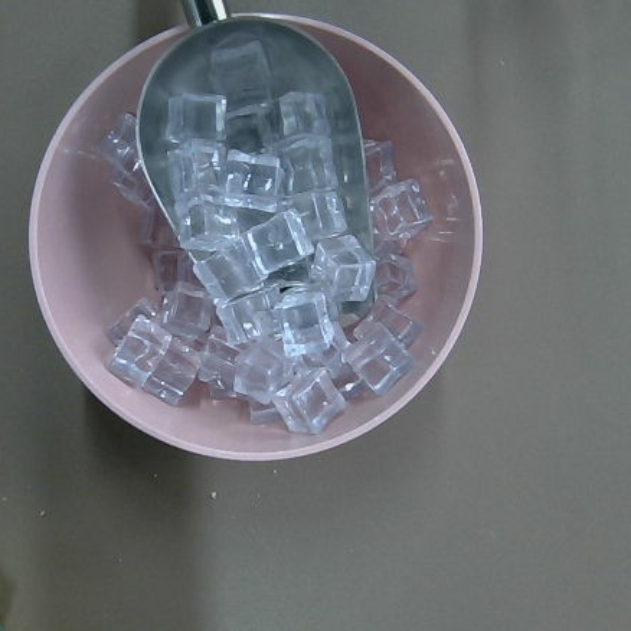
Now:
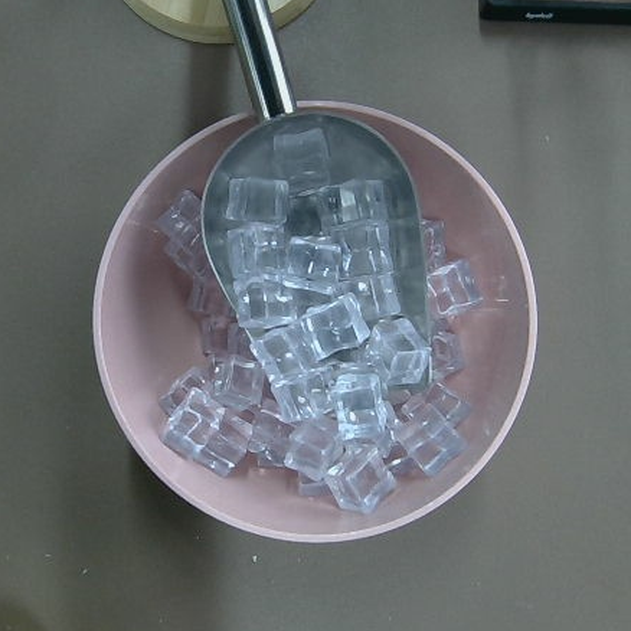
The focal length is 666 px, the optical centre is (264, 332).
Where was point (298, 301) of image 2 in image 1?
[242, 222]
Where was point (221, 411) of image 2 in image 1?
[168, 338]
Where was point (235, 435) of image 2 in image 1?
[184, 364]
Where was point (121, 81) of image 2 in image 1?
[66, 15]
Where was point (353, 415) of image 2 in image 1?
[300, 335]
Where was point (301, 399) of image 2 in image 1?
[248, 325]
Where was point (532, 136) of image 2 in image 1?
[486, 60]
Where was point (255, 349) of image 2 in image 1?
[198, 271]
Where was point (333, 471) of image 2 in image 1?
[282, 393]
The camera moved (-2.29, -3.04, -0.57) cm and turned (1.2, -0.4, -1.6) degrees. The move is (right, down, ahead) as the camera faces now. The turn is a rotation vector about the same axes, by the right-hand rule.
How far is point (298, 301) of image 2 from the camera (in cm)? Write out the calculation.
Same point in image 1: (242, 222)
Lens distortion: small
Without the rotation = (242, 222) rotated by (-1.2, 0.4, 1.6) degrees = (250, 236)
Disparity in y = 236 - 301 = -65 px
Pixels from centre = 236 - 332 = -96 px
Depth = (focal length * move down - pixels from centre * move ahead) / disparity = (666 * (-3.04) - (-96) * (-0.57)) / (-65) = (-2024.64 - 54.72) / (-65) = -2079.36 / (-65) = 32.0 cm
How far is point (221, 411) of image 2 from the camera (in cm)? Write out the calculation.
Same point in image 1: (168, 338)
Lens distortion: small
Without the rotation = (168, 338) rotated by (-1.2, 0.4, 1.6) degrees = (172, 349)
Disparity in y = 349 - 411 = -62 px
Pixels from centre = 349 - 332 = 17 px
Depth = (focal length * move down - pixels from centre * move ahead) / disparity = (666 * (-3.04) - 17 * (-0.57)) / (-62) = (-2024.64 - (-9.69)) / (-62) = -2014.95 / (-62) = 32.5 cm
